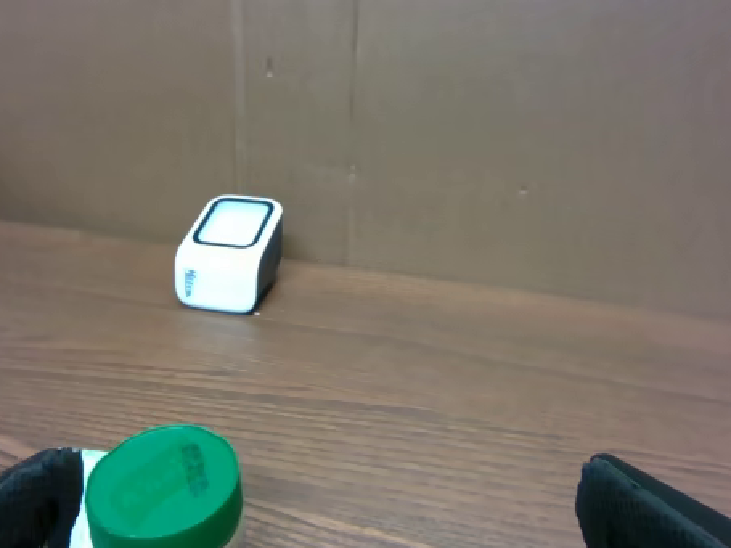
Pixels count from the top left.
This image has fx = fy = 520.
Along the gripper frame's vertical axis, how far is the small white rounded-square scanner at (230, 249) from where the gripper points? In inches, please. Shift 4.4in down.
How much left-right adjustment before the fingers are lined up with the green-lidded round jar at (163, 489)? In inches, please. That's 2.9in left.
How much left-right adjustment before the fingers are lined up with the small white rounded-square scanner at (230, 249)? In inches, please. That's 4.1in left.
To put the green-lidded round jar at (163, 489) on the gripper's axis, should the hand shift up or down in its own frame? Move the gripper down.
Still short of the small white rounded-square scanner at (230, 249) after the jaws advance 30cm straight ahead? Yes.
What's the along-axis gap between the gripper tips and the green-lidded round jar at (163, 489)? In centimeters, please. The green-lidded round jar at (163, 489): 9.4cm.
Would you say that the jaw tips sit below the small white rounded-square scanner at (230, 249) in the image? Yes.
